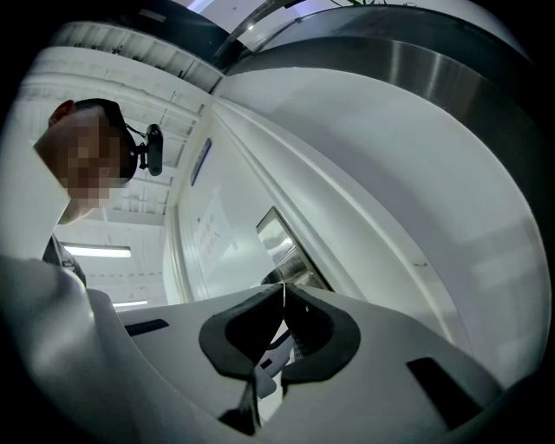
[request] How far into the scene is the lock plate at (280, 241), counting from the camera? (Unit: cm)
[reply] About 25.0 cm.
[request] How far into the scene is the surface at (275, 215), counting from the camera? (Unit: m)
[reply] About 0.267 m.
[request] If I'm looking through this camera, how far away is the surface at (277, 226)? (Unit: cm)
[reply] About 25.9 cm.
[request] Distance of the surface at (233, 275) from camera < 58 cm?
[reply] Yes.
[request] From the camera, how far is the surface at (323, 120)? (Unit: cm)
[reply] About 19.3 cm.
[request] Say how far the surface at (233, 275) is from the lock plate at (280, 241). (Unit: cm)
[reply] About 20.6 cm.
